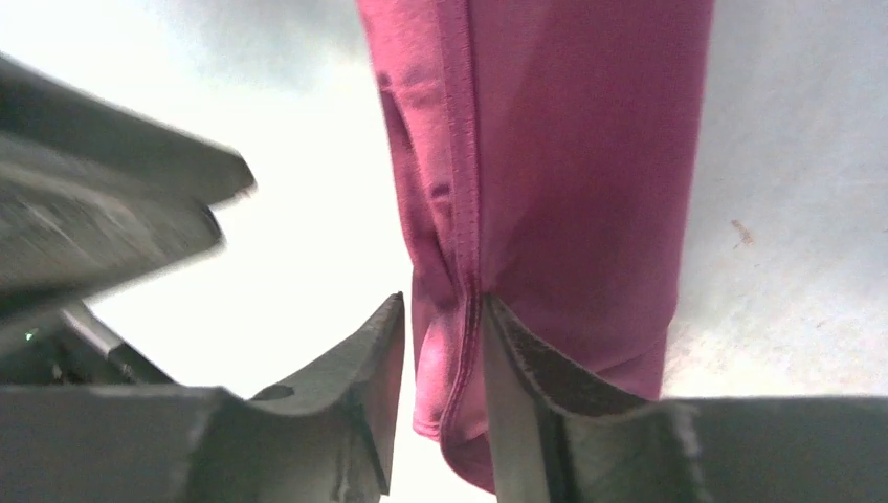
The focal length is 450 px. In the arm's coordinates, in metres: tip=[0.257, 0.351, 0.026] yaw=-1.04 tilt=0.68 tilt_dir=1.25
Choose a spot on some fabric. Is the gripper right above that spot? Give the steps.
Fabric: at (540, 91)
Spot straight below the gripper: (443, 302)
Error right in the picture: about 0.029 m
Error up in the picture: about 0.067 m
Picture right, in the arm's axes = (cos(yaw), sin(yaw)) = (cos(-1.04), sin(-1.04)) = (0.506, -0.862)
Picture up, in the arm's axes = (-sin(yaw), cos(yaw)) = (0.862, 0.506)
Move = error right * picture right + error up * picture up = 0.029 * (0.506, -0.862) + 0.067 * (0.862, 0.506) = (0.072, 0.009) m
Goal = tip + move = (0.257, 0.351) + (0.072, 0.009) = (0.329, 0.360) m
Length of the move = sqrt(0.072^2 + 0.009^2) = 0.073 m
Lined up (within 0.02 m)? 0.073 >= 0.02, so no
